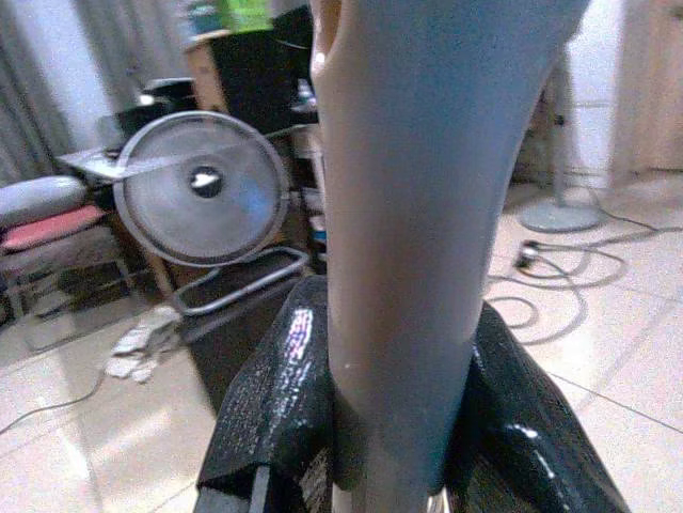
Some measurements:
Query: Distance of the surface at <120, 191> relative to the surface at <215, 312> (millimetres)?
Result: I'd say 376 mm.
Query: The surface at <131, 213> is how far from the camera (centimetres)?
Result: Somewhere near 106.4 cm.
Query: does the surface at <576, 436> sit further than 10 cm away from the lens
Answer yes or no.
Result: no
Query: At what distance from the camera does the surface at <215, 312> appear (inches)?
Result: 43.5 in from the camera.
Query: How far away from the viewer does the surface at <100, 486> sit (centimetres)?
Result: I'd say 105.3 cm.
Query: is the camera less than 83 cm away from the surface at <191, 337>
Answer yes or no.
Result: no
